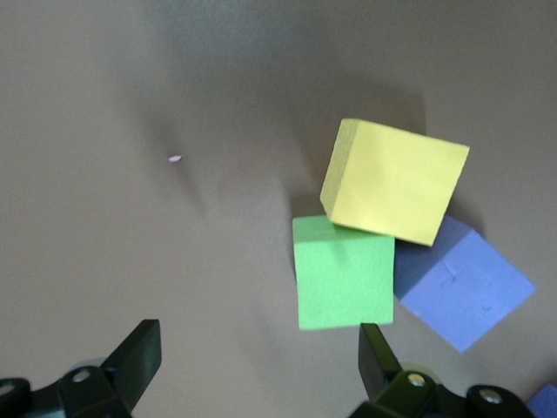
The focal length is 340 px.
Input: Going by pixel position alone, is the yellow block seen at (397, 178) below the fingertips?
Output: No
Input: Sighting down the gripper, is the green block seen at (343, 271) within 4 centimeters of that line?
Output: No
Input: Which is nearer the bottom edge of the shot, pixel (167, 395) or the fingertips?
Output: Pixel (167, 395)
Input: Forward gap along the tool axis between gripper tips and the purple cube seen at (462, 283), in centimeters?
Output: 4.5 centimeters
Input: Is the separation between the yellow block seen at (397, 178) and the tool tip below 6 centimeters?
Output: No
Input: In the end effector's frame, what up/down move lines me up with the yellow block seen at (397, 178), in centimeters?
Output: Up by 7.9 centimeters
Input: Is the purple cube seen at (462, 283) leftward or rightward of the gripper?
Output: Right
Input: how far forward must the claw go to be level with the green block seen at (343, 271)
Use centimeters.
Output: 4.6 centimeters
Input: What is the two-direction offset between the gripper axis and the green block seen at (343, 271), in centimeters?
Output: Right by 4.9 centimeters, up by 2.2 centimeters
